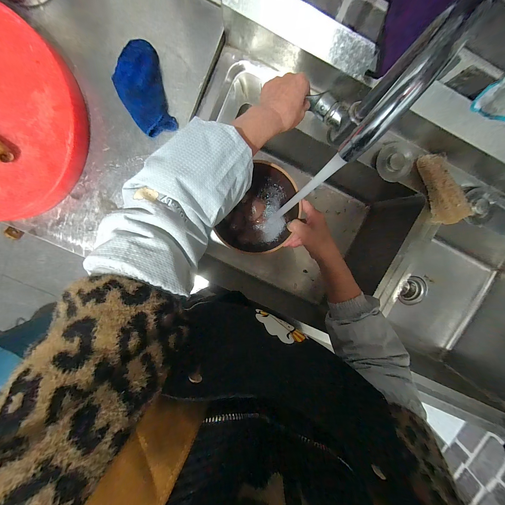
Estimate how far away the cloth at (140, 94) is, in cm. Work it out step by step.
Opposite edges: (128, 41), (156, 136)
Real size ~ 20.0 cm
Apparent size = sqrt((156 - 128)**2 + (136 - 41)**2) = 99 px
Focal length ~ 210 px
Depth = focal length * real size / apparent size = 210 * 20.0 / 99 = 42.4 cm
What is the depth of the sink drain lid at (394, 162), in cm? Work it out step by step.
Opposite edges: (394, 141), (394, 182)
Real size ~ 9.4 cm
Apparent size = 182 - 141 = 41 px
Depth = focal length * real size / apparent size = 210 * 9.4 / 41 = 48.1 cm
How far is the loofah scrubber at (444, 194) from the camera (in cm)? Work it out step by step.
Opposite edges: (428, 154), (455, 223)
Real size ~ 16.8 cm
Apparent size = sqrt((455 - 428)**2 + (223 - 154)**2) = 74 px
Depth = focal length * real size / apparent size = 210 * 16.8 / 74 = 47.7 cm
